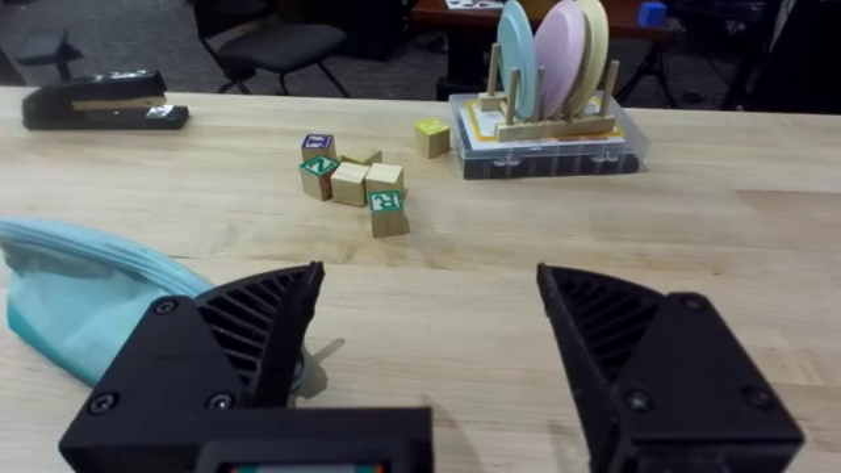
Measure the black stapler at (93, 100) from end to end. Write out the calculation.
True size: about 16.1 cm
Endpoints: (24, 100), (164, 100)
Apparent size = 164 - 24 = 140 px
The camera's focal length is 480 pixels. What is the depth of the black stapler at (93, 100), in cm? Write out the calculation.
Distance = focal length * true size / apparent size = 480 * 16.1 / 140 = 55.2 cm
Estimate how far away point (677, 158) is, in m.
0.537
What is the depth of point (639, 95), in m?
2.591
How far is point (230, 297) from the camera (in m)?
0.152
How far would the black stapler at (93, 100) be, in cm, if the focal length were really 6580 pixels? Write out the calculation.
Distance = focal length * true size / apparent size = 6580 * 16.1 / 140 = 756.7 cm
